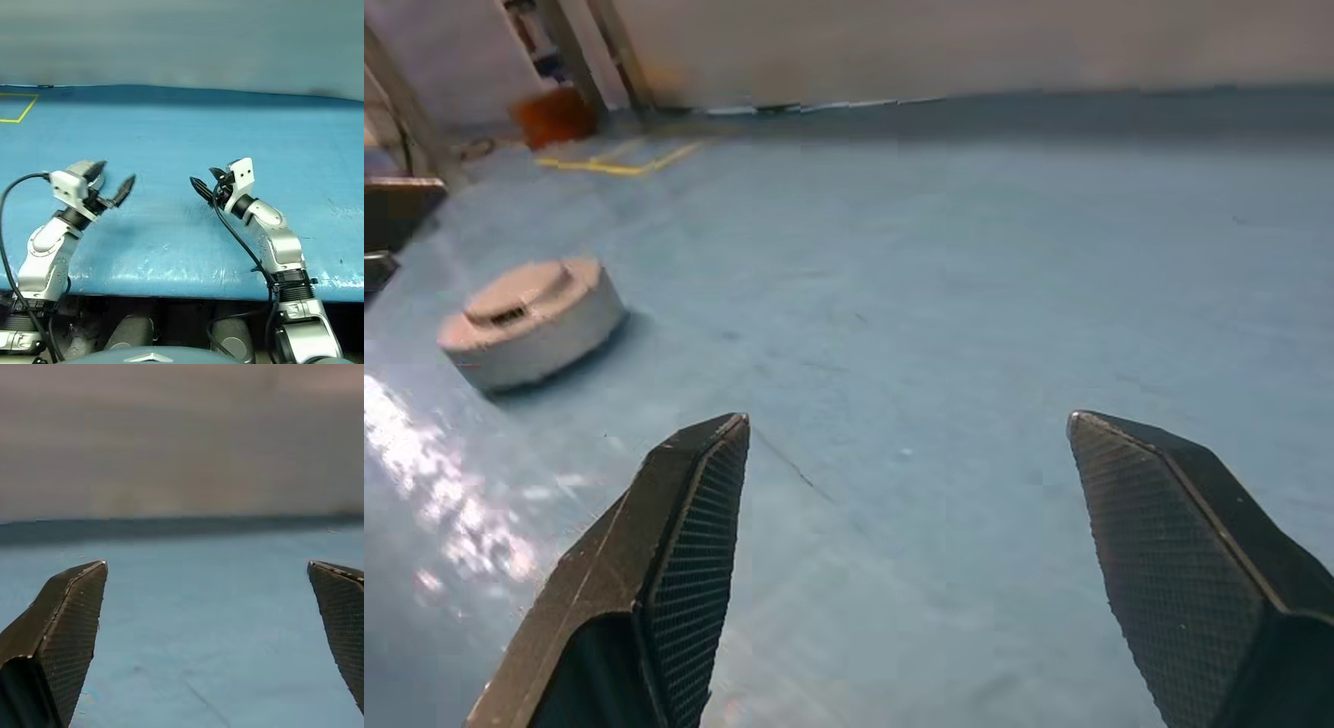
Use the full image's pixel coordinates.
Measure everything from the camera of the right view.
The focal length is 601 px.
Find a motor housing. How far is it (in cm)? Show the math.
Pixel: (531, 321)
Endpoints: (453, 364), (609, 280)
Size in pixels = sqrt((609 - 453)^2 + (364 - 280)^2) = 177 px
Physical size ≈ 9.3 cm
Distance = focal length * physical size / size in pixels = 601 * 9.3 / 177 = 31.6 cm
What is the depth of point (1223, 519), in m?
0.068
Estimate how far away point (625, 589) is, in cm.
6.2
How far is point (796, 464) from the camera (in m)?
0.228
